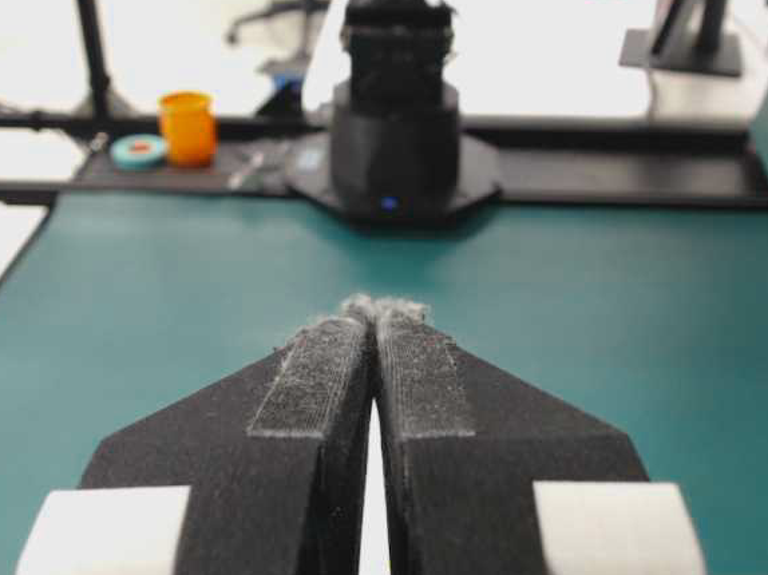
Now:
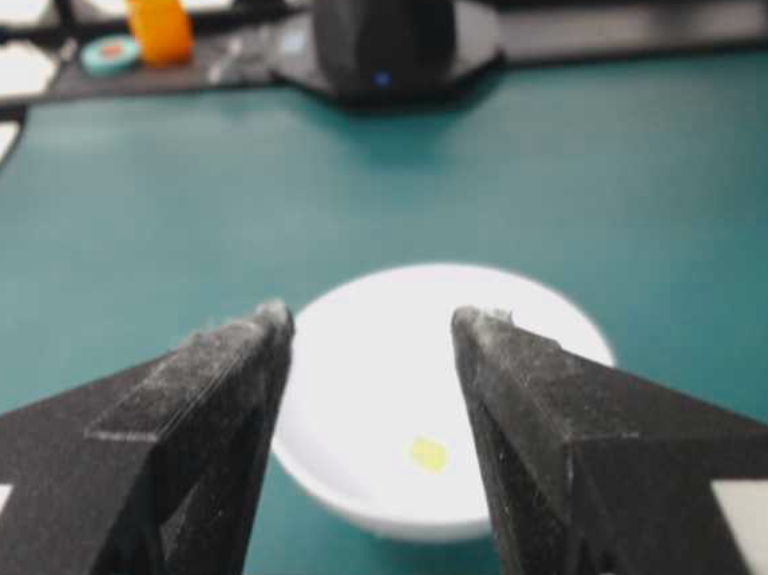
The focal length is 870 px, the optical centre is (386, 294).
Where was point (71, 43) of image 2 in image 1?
[103, 136]
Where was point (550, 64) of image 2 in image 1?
[542, 204]
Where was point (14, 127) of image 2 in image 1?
[41, 212]
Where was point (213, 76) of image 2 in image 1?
[233, 183]
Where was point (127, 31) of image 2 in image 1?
[157, 131]
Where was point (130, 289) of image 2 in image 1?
[138, 378]
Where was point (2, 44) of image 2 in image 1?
[36, 129]
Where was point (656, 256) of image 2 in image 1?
[623, 396]
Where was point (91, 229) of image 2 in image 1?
[107, 317]
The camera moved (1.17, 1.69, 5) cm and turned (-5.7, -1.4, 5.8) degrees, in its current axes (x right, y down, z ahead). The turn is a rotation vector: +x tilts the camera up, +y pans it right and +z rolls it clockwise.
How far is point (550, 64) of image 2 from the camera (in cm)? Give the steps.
Match in image 1: (542, 204)
Lens distortion: small
Corrected for the turn = (542, 204) rotated by (5.7, 1.4, -5.8) degrees = (552, 98)
Parallax in y = 98 - 64 = 34 px
Pixels from centre = 98 - 294 = -196 px
Depth = (focal length · move down - pixels from centre · move ahead) / parallax = (870 · 1.69 - (-196) · 5) / 34 = (1470.3 - (-980)) / 34 = 2450.3 / 34 = 72.1 cm
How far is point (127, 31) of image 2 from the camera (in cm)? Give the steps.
Match in image 1: (157, 131)
Lens distortion: small
Corrected for the turn = (157, 131) rotated by (5.7, 1.4, -5.8) degrees = (155, 64)
Parallax in y = 64 - 31 = 33 px
Pixels from centre = 64 - 294 = -230 px
Depth = (focal length · move down - pixels from centre · move ahead) / parallax = (870 · 1.69 - (-230) · 5) / 33 = (1470.3 - (-1150)) / 33 = 2620.3 / 33 = 79.4 cm
